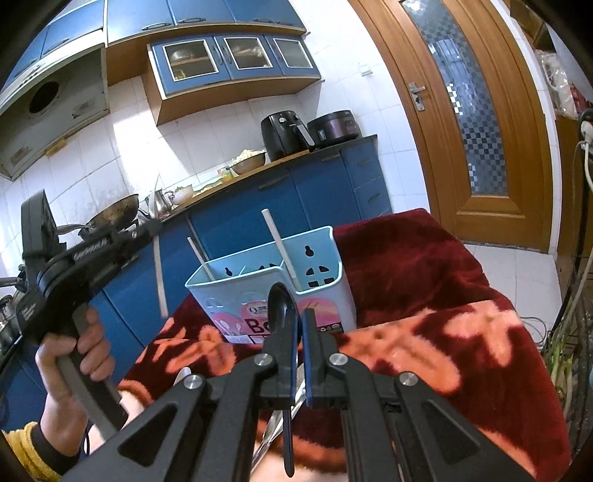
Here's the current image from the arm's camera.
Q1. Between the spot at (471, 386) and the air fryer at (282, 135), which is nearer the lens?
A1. Looks like the spot at (471, 386).

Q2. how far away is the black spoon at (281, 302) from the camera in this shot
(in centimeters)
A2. The depth is 12.7 centimeters.

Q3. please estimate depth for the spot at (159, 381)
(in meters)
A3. Somewhere near 0.258 meters.

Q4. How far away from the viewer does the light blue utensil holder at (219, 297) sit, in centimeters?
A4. About 25.3 centimeters.

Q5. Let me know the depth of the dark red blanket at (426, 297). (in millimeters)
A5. The dark red blanket at (426, 297) sits about 251 millimeters away.

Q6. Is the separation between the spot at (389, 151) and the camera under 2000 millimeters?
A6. Yes.

